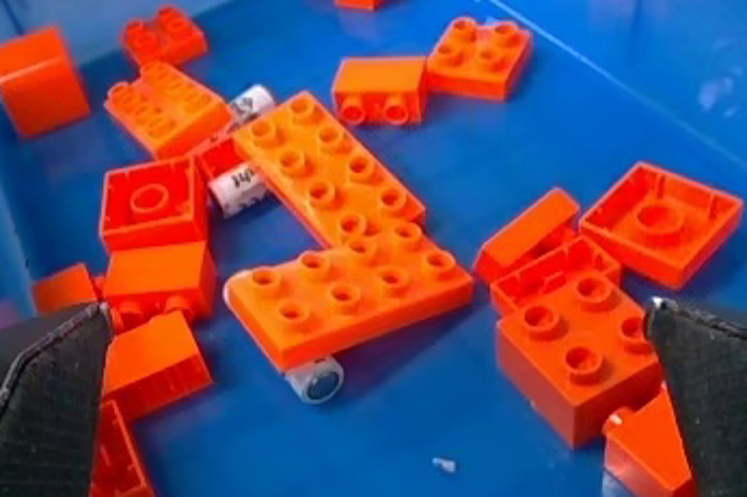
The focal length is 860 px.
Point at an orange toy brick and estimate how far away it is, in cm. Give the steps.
Pixel: (657, 221)
Endpoints: (619, 182), (710, 254)
Apparent size = sqrt((710 - 619)^2 + (254 - 182)^2) = 116 px
Real size: about 2.9 cm
Depth = focal length * real size / apparent size = 860 * 2.9 / 116 = 21.5 cm
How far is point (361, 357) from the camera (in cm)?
22.5
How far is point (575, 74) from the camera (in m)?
0.279
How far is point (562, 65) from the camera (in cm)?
28.3
